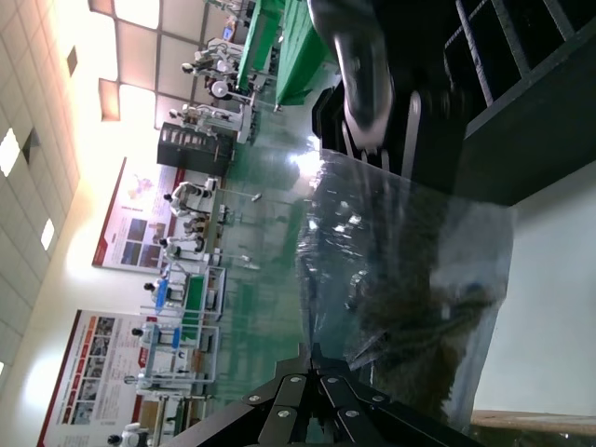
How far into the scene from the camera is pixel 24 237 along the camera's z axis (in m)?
5.759

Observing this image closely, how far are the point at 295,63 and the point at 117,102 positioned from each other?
25.850ft

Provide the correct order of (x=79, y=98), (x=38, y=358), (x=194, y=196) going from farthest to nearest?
1. (x=79, y=98)
2. (x=38, y=358)
3. (x=194, y=196)

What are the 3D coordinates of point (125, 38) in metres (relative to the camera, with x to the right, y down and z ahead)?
(-3.365, -3.620, 7.151)

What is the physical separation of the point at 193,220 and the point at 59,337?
3.776 meters

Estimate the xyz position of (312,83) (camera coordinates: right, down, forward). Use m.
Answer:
(0.088, -0.715, 1.886)

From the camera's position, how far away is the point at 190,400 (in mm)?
5843

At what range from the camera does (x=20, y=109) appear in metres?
5.119

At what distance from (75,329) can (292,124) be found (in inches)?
215.73

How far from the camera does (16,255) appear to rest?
5.594 metres

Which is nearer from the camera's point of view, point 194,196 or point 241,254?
point 194,196

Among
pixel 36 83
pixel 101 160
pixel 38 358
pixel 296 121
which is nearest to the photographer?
pixel 296 121

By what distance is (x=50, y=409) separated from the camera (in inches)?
238.83

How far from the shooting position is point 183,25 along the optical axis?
700.7 cm

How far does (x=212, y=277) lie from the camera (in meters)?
6.784

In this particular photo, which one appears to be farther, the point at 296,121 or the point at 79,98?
the point at 79,98

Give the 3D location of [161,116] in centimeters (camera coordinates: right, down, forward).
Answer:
(-311.8, -244.2, 847.4)

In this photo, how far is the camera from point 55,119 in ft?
20.210

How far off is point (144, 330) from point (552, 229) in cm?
684.8

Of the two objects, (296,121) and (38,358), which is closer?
(296,121)

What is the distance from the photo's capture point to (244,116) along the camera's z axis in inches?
253.21

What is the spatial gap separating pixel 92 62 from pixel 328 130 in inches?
327.62

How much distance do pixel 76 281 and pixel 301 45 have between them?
6.934 m
